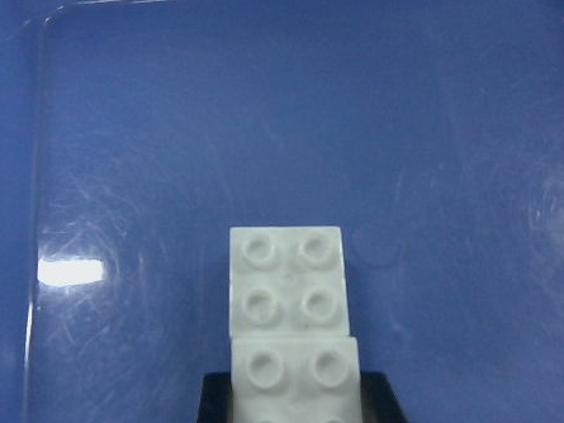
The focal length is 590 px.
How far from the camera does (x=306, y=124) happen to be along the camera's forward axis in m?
0.21

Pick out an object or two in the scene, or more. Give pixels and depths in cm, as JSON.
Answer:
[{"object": "blocks", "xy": [293, 338], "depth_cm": 14.9}, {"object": "tray floor", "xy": [160, 85], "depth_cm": 21.4}]

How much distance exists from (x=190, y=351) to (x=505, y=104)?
0.460ft

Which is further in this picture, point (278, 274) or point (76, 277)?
point (76, 277)

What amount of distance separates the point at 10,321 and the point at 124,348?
3.5cm

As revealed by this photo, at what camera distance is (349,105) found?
21.3 centimetres

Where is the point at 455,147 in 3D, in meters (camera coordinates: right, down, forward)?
(0.060, -0.022, 0.206)

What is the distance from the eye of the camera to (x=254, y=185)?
0.20m

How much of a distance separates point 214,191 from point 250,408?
0.255 ft

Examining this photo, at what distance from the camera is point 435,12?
23.3 cm

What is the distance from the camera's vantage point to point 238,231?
16.5 centimetres

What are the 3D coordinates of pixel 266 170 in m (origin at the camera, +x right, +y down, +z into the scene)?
(-0.005, -0.014, 0.200)

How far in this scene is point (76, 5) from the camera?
22.8cm

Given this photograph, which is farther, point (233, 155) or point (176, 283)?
point (233, 155)

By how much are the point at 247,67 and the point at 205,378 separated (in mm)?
117

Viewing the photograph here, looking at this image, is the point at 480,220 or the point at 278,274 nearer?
the point at 278,274

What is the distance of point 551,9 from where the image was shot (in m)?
0.23

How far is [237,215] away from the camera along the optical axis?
192 mm
